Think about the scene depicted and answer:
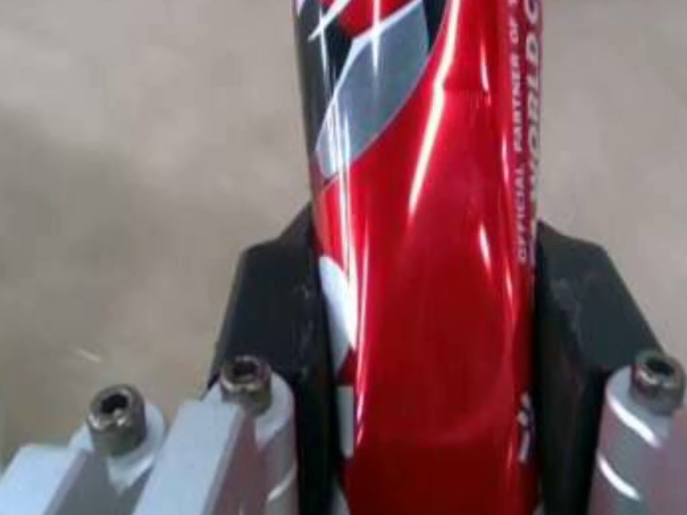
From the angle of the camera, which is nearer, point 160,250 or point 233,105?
point 160,250

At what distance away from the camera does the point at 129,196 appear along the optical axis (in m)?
1.074

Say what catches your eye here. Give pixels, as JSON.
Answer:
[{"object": "red soda can", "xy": [421, 101]}]

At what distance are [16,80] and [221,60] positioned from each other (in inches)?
18.92

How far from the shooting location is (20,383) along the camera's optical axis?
84.9 cm

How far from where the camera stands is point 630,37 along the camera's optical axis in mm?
1139

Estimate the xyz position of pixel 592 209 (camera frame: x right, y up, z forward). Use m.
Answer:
(0.345, 0.050, 0.879)

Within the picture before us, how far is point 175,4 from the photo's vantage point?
1.542 m

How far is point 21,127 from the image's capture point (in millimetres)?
1283

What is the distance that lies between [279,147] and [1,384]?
1.619ft

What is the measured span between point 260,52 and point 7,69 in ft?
2.021

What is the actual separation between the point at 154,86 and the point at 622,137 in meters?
0.881

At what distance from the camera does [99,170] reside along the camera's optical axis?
1.136 meters

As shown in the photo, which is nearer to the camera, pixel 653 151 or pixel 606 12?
pixel 653 151

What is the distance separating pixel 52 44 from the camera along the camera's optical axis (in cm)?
151.6

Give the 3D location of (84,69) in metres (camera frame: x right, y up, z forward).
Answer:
(-0.563, 0.309, 1.407)

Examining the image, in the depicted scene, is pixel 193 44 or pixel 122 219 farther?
pixel 193 44

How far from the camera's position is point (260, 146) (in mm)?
1099
